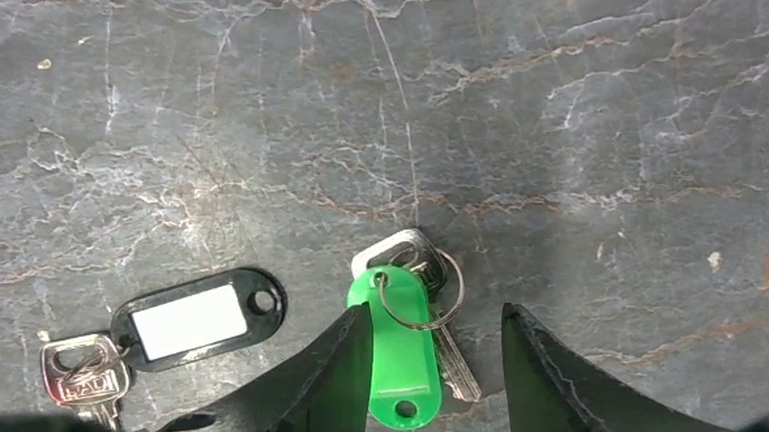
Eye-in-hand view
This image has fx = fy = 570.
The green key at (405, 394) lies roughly 25 millimetres from the fingertips.
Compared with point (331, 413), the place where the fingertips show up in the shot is higher.
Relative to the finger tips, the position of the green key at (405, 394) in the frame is lower.
